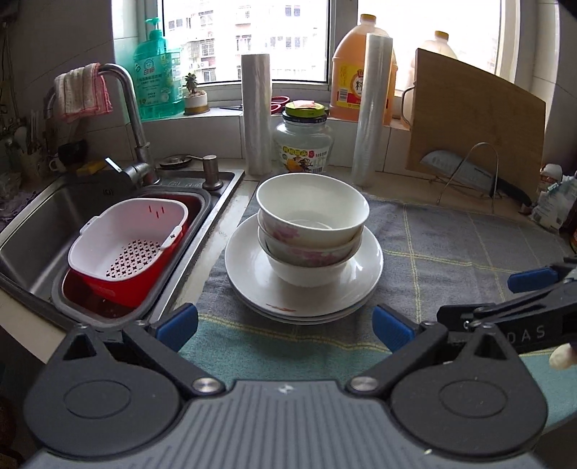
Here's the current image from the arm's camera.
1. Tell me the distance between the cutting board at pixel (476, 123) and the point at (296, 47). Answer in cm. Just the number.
46.0
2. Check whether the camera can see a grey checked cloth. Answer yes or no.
Yes.
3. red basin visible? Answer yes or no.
Yes.
